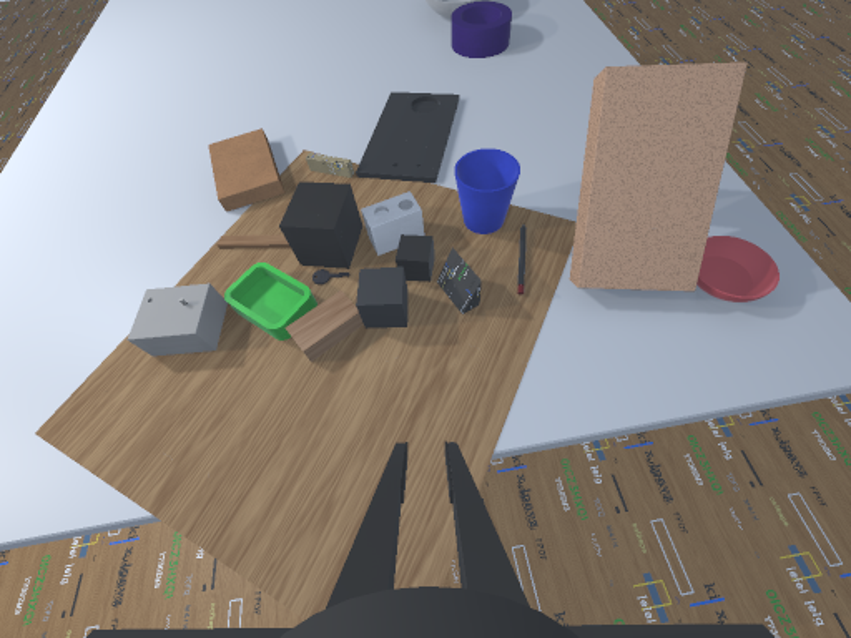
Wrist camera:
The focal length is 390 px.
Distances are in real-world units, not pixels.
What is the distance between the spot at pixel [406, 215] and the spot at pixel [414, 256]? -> about 5.8cm
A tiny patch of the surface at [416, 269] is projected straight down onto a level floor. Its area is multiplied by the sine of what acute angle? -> about 1 deg
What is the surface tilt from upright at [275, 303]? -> about 90 deg
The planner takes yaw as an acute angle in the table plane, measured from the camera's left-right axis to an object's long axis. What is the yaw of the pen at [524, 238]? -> about 81 deg
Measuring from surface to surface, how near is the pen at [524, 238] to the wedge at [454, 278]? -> about 4.6cm
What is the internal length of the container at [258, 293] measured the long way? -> about 8.1cm
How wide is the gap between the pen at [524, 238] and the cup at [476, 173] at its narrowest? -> about 2.3cm
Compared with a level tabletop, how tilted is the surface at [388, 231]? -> about 89 deg
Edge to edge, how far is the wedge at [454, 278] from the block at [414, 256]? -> about 0.7cm
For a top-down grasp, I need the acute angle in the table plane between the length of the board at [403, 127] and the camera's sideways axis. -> about 78 deg
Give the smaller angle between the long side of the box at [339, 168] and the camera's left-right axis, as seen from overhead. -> about 19 deg
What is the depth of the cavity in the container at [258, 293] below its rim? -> about 2.0cm
